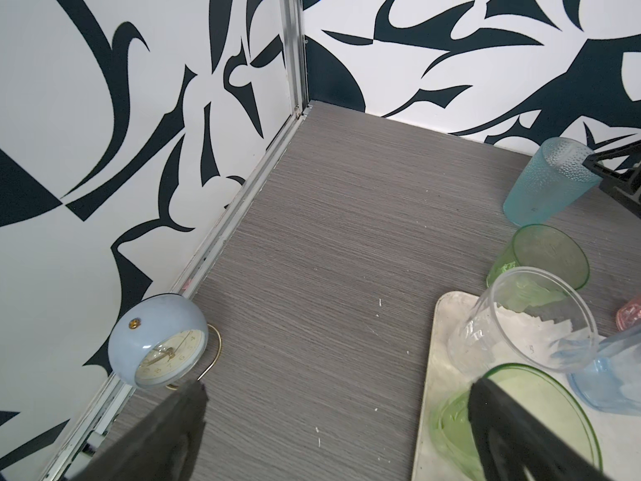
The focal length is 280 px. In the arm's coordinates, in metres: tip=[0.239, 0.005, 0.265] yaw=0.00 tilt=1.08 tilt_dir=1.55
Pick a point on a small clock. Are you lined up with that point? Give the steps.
Small clock: at (160, 334)
Going straight down, the gripper lands at: (325, 432)
Error right in the picture ≈ -0.160 m
Error up in the picture ≈ 0.070 m
Picture right, in the arm's axes = (cos(yaw), sin(yaw)) = (cos(0.00), sin(0.00)) = (1.000, 0.000)
Picture up, in the arm's axes = (-sin(yaw), cos(yaw)) = (0.000, 1.000)
Move = error right * picture right + error up * picture up = -0.160 * (1.000, 0.000) + 0.070 * (0.000, 1.000) = (-0.160, 0.070) m
Target = tip + move = (0.239, 0.005) + (-0.160, 0.070) = (0.079, 0.075) m
Distance to move = sqrt((-0.160)^2 + 0.070^2) = 0.175 m
Lined up (within 0.02 m)? 0.175 >= 0.02, so no
